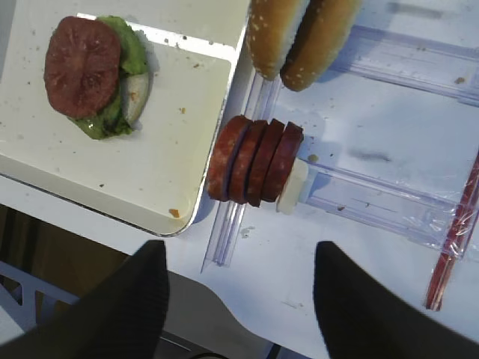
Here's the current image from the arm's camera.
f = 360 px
sideways offset of the meat patty @ 82,60 from fingertips (cm; count right as positive):
-13
required vertical end effector shift to the meat patty @ 82,60, wrist frame (cm; count down as positive):
-5
the meat patty @ 82,60 along-axis distance ahead of gripper (cm):
22
